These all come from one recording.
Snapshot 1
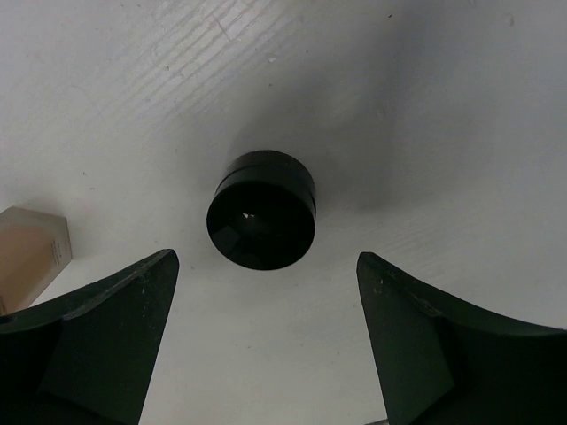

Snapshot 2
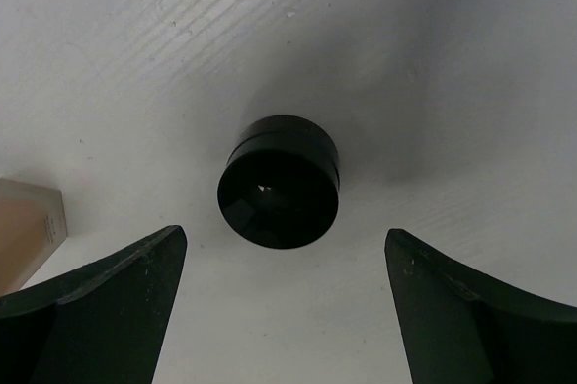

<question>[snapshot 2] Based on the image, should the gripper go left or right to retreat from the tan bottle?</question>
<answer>right</answer>
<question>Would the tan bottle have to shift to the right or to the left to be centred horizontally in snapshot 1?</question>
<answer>right</answer>
